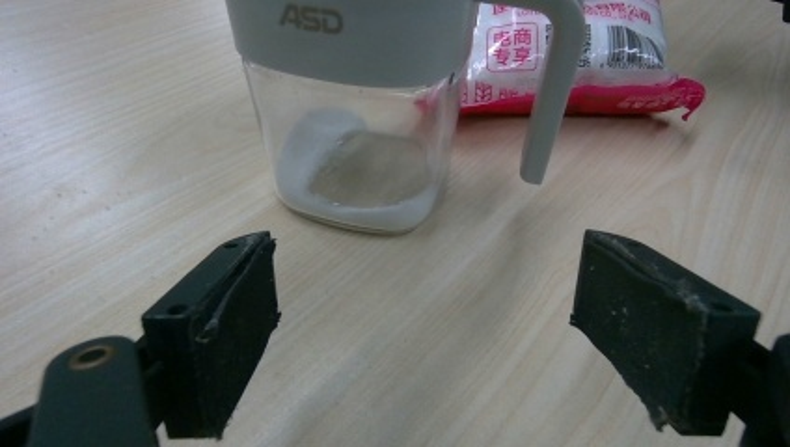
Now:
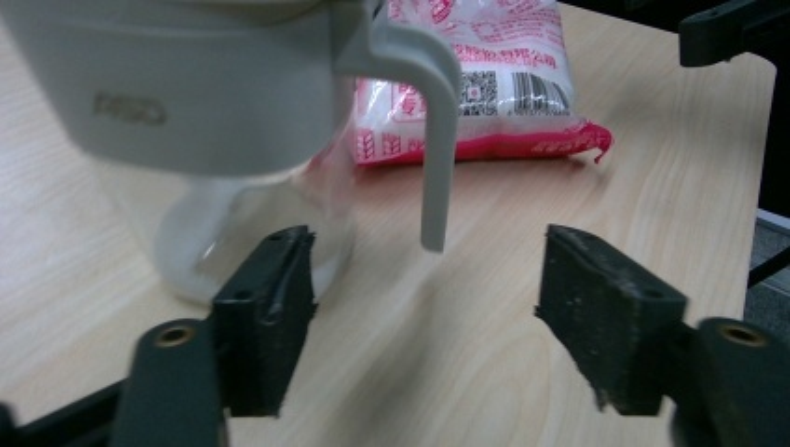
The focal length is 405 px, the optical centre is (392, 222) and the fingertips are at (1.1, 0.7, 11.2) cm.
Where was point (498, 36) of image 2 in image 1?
out of view
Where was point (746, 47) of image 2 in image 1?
out of view
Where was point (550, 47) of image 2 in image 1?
[646, 2]
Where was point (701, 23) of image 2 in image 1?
out of view
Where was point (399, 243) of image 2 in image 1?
[490, 181]
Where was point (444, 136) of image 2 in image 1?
[567, 65]
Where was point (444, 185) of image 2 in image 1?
[555, 117]
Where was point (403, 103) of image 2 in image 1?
[497, 53]
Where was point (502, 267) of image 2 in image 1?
[587, 209]
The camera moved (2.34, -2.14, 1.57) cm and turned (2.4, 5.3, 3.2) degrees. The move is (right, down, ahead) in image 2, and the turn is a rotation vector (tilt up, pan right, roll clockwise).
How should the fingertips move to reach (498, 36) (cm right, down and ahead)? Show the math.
Match in image 1: out of view, so can't triangulate
Depth by eye ~ 20.8 cm
Right of the camera ~ 5.5 cm
Down from the camera ~ -9.7 cm
From the fingertips = (right, down, depth) - fingertips = (5.5, -9.7, 20.8) - (1.1, 0.7, 11.2) = (4.4, -10.4, 9.6) cm
Is that point where the fingertips would close? no
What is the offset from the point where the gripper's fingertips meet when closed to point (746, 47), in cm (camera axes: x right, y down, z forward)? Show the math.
Match in image 1: out of view, so can't triangulate
Depth by eye ~ 17.0 cm
Right of the camera ~ 15.0 cm
Down from the camera ~ -7.4 cm
From the fingertips = (right, down, depth) - fingertips = (15.0, -7.4, 17.0) - (1.1, 0.7, 11.2) = (13.9, -8.1, 5.8) cm
Is that point where the fingertips would close? no
